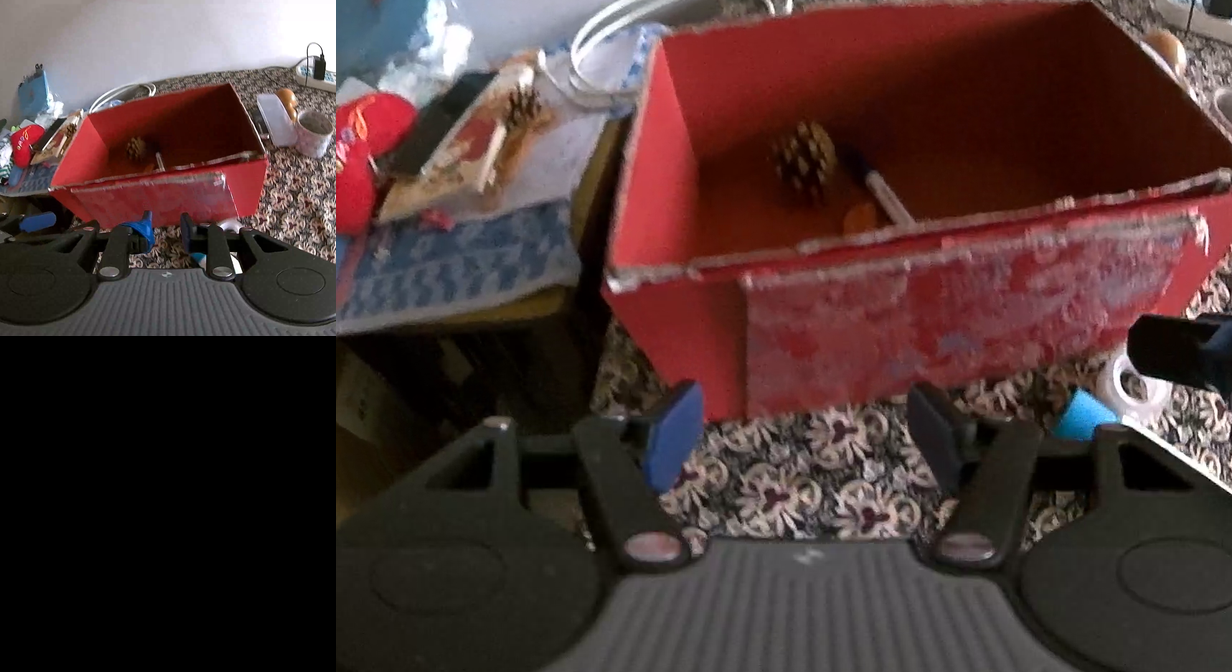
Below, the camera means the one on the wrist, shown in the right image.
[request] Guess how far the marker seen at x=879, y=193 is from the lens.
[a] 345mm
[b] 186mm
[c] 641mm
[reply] a
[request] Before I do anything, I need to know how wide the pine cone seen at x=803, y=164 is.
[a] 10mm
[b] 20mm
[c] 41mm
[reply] c
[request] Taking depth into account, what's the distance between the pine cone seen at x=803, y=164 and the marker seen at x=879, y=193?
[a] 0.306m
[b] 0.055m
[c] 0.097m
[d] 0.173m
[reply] b
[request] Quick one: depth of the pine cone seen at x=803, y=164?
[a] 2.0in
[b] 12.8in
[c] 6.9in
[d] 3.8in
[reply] b
